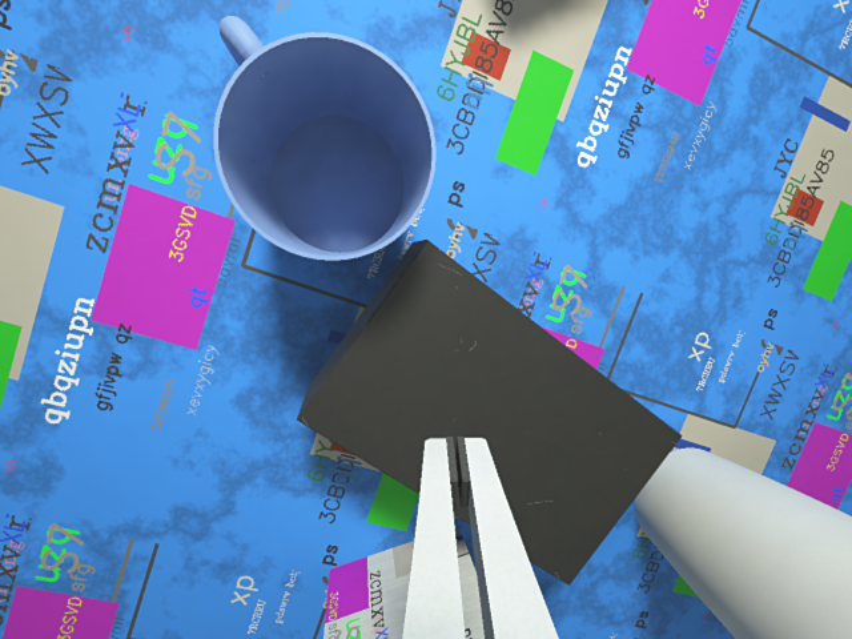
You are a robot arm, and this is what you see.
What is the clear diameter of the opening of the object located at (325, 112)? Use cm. 7.2
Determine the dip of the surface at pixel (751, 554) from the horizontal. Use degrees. 87
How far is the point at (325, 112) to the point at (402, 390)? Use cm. 14.1
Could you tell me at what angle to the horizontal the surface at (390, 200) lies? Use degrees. 0
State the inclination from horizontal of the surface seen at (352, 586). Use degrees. 90
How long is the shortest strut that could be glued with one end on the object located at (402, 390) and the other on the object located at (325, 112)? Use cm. 1.2
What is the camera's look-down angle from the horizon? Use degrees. 78
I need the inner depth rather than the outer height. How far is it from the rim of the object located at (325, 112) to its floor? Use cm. 7.9
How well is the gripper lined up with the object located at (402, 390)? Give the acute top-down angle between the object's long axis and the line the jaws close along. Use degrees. 37
